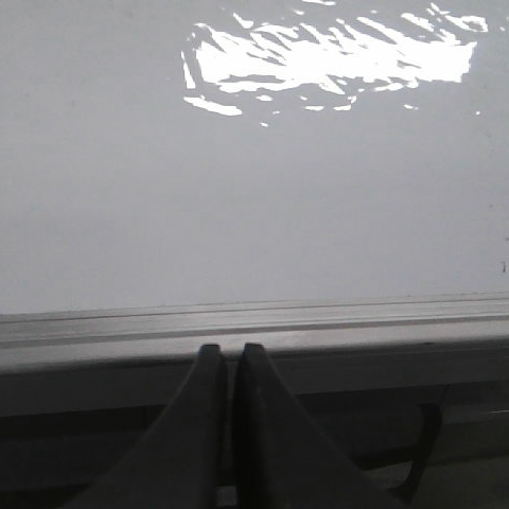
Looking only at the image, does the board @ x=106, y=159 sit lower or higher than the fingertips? Higher.
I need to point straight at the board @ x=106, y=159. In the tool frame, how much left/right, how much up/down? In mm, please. left: 46 and up: 29
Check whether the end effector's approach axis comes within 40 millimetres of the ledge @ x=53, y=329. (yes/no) No.
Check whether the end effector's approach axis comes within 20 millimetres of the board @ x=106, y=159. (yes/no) No.
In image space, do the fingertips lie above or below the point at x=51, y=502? Above.
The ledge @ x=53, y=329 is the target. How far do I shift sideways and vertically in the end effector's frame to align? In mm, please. left: 60 and down: 22
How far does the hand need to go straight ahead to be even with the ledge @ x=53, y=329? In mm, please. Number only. 60
